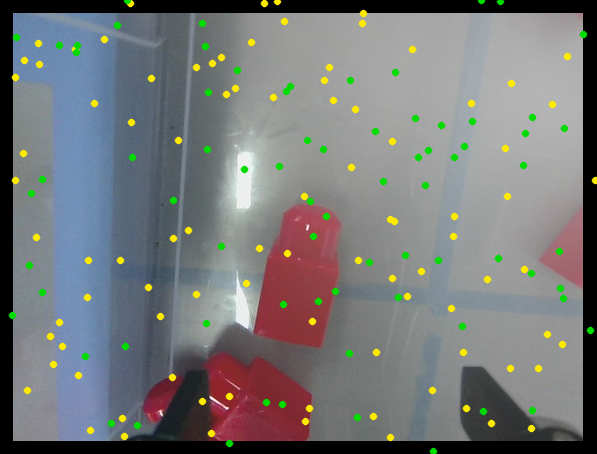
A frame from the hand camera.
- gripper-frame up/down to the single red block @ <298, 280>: up: 34 mm
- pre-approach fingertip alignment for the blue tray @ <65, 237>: left: 98 mm and up: 55 mm
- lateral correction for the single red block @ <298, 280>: left: 13 mm
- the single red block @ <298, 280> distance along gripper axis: 17 mm
